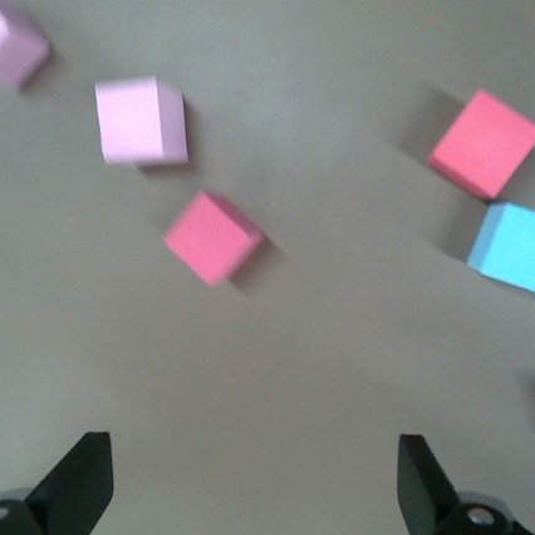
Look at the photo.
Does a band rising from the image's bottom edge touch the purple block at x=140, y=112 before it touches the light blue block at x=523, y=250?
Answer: no
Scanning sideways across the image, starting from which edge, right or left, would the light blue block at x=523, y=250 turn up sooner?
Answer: right
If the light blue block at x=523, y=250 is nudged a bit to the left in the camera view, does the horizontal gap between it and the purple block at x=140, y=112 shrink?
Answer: yes
